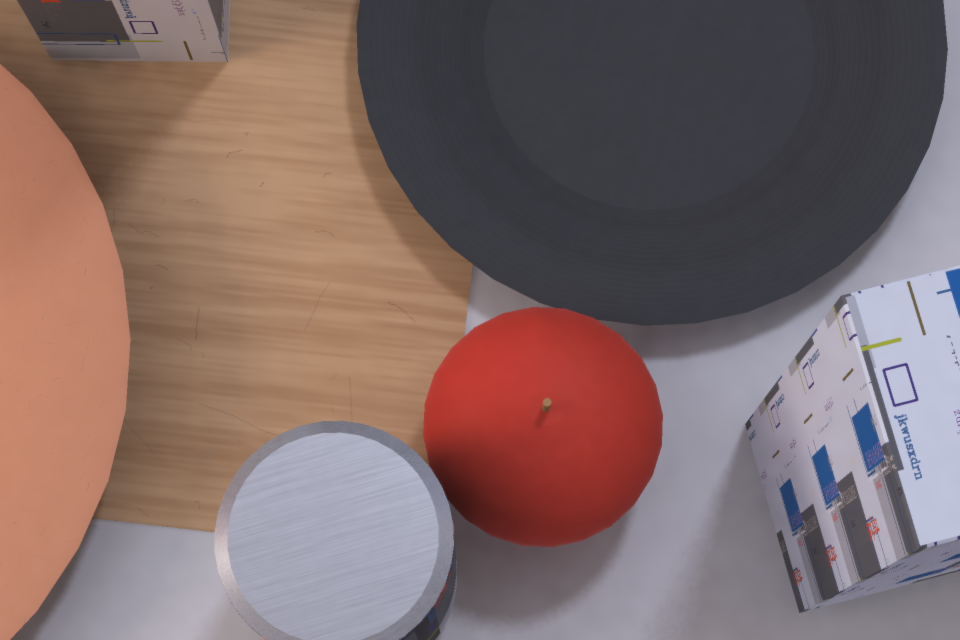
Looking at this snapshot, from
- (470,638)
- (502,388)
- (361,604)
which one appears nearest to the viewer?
(361,604)

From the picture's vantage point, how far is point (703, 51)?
2.472 ft

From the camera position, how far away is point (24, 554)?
0.702m

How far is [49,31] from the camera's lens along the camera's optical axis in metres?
0.727

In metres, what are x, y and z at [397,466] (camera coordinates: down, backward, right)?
(0.040, -0.604, -0.023)

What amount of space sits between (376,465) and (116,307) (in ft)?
0.489

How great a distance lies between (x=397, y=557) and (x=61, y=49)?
0.804 ft

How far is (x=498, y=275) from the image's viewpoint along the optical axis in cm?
72.3

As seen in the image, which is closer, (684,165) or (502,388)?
(502,388)

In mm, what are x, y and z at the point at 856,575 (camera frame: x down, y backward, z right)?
(71, -607, 104)

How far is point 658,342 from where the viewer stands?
0.737 m

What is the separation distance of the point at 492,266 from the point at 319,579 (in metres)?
0.161

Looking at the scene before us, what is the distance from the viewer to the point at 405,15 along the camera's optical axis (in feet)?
2.446

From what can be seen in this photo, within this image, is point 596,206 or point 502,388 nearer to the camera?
point 502,388

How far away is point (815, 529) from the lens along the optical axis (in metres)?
0.651

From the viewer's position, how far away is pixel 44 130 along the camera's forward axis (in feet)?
2.387

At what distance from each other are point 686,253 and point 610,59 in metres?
0.075
